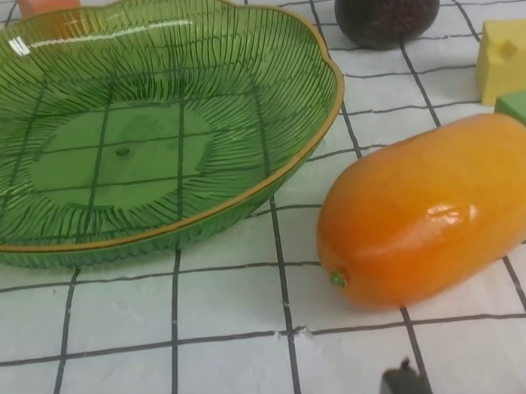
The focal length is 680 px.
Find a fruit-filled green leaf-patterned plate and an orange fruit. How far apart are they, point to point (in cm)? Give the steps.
Fruit-filled green leaf-patterned plate: pixel (91, 143), depth ≈ 40.7 cm
Orange fruit: pixel (435, 203), depth ≈ 25.0 cm
Offset in the image plane ≈ 16.0 cm
Depth offset = 40.7 − 25.0 = 15.7 cm
Total distance = √(offset in the image plane² + depth offset²) = √(16.0² + 15.7²) = 22.4 cm
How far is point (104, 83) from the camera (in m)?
0.448
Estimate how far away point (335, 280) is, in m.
0.258
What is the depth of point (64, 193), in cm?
37.4
